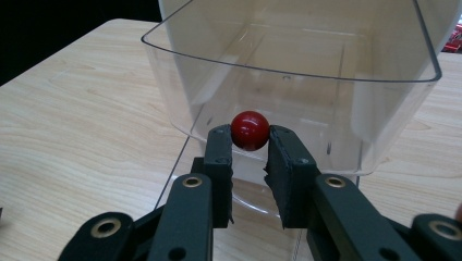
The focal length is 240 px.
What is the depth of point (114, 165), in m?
0.270
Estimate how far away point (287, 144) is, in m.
0.089
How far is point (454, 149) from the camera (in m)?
0.250
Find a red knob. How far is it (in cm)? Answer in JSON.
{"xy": [250, 129], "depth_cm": 10.6}
